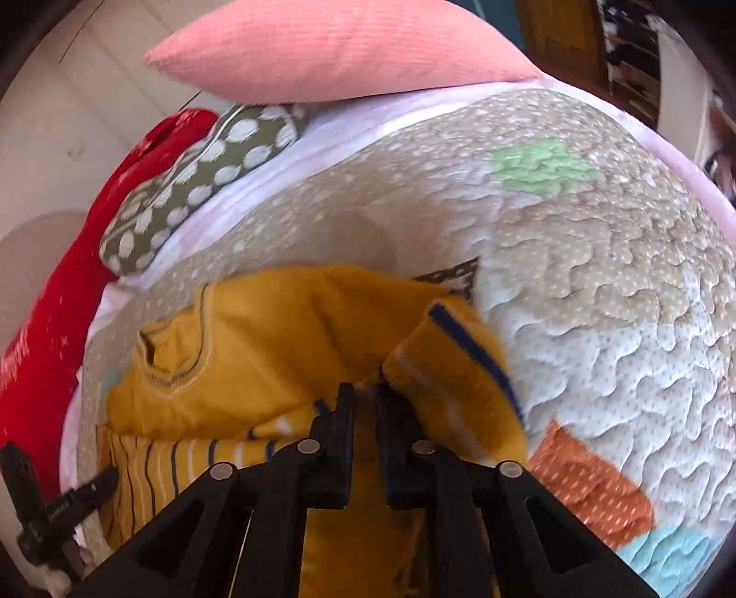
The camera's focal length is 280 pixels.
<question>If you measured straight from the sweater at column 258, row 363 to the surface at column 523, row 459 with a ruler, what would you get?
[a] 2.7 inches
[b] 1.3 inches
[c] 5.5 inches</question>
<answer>c</answer>
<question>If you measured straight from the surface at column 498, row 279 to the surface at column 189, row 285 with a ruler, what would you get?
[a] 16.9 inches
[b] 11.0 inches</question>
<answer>b</answer>
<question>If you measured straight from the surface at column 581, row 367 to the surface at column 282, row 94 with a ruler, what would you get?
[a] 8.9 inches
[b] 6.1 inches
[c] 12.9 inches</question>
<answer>c</answer>
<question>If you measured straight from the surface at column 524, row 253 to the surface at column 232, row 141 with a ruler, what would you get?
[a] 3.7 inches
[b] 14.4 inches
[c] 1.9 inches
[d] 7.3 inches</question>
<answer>b</answer>
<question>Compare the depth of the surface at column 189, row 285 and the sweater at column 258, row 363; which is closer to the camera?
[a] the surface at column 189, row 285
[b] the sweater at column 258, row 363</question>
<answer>b</answer>
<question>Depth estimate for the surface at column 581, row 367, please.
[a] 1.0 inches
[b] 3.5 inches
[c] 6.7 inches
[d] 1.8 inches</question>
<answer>b</answer>
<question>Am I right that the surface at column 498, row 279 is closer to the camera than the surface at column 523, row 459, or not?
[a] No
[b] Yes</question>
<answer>a</answer>
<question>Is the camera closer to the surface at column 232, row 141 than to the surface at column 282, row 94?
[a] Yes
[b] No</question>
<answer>b</answer>
